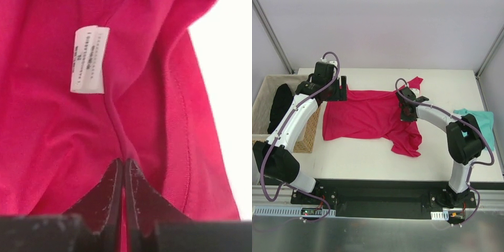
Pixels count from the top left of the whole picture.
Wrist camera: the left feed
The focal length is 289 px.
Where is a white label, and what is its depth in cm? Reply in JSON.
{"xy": [89, 59], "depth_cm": 15.7}
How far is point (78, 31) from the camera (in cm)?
15.6
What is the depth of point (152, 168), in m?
0.177
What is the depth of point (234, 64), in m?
0.172
